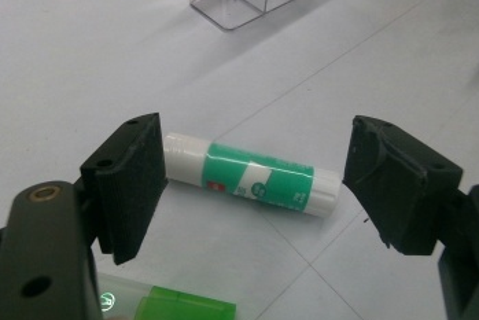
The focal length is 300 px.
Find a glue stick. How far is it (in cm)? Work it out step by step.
Pixel: (291, 186)
Edges: (243, 196), (254, 154)
Size in pixels = √((254 - 243)² + (196 - 154)²) = 43 px
True size ≈ 2.2 cm
Distance = focal length × true size / size in pixels = 300 × 2.2 / 43 = 15.3 cm
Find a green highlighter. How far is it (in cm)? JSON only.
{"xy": [162, 308], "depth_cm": 12.7}
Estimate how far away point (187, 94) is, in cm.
21.3
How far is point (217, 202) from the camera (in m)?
0.170
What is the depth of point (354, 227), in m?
0.164
